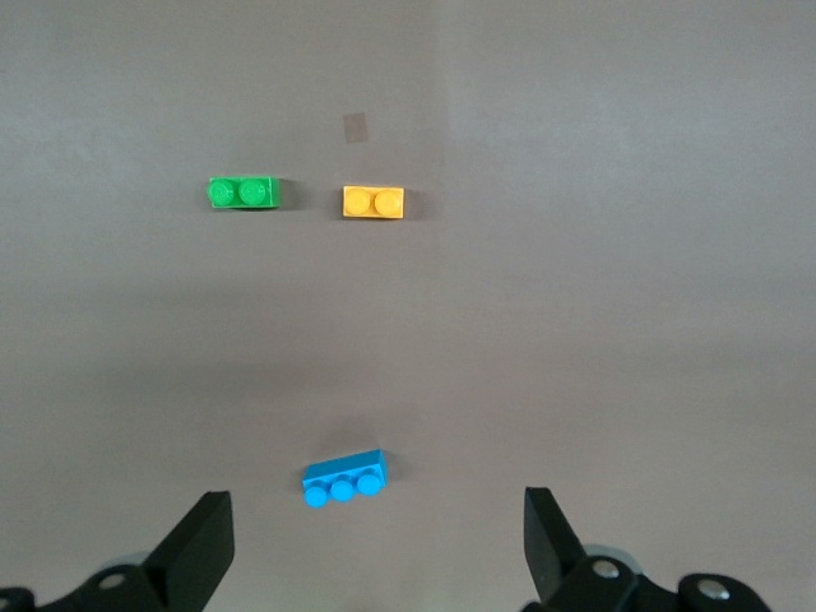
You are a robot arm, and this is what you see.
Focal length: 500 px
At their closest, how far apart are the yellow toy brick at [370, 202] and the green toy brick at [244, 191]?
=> 71 mm.
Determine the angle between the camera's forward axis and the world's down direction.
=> 12°.
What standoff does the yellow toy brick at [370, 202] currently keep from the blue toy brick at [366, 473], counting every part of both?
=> 281 mm.
